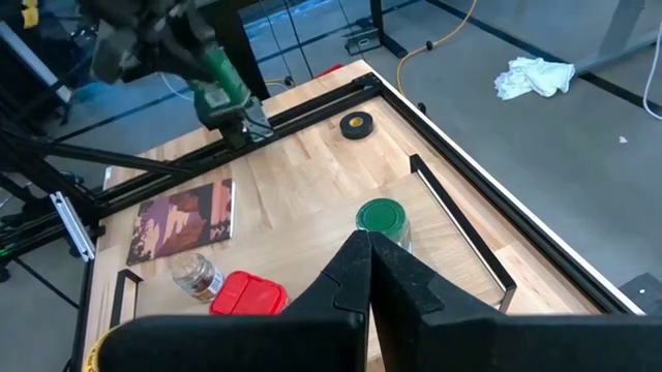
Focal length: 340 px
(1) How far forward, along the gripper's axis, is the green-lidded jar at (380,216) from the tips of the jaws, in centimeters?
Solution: 17 centimeters.
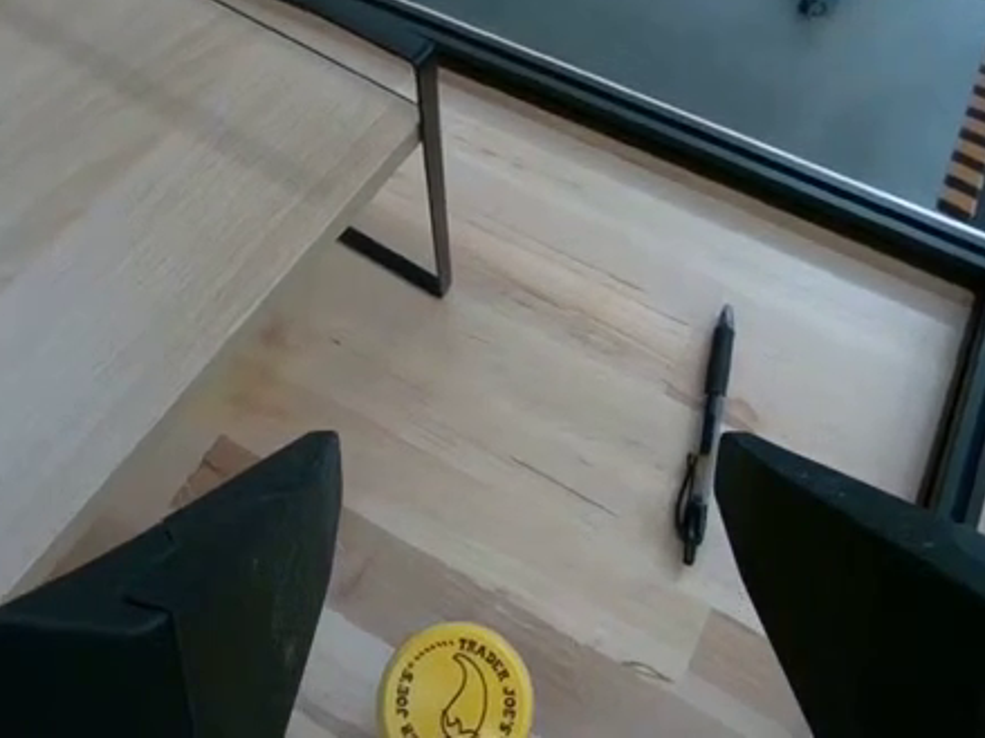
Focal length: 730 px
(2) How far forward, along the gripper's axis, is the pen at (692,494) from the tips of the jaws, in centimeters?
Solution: 21 centimeters.
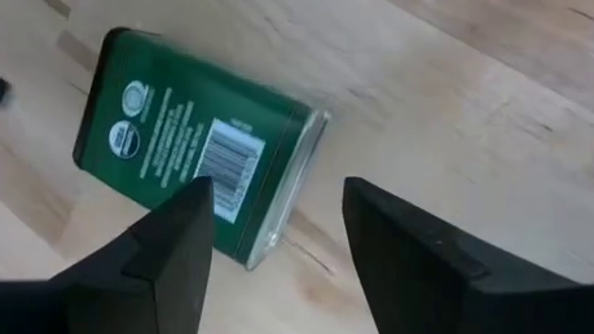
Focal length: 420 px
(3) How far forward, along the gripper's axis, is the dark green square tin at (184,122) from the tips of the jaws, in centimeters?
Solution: 4 centimeters.
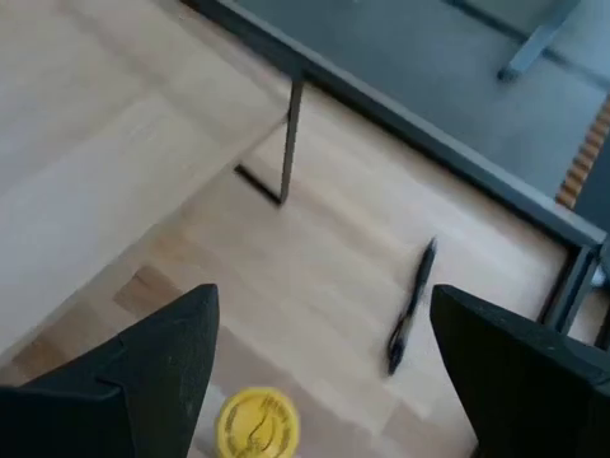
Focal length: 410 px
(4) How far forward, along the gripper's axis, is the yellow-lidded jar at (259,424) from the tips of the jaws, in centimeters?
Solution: 9 centimeters.
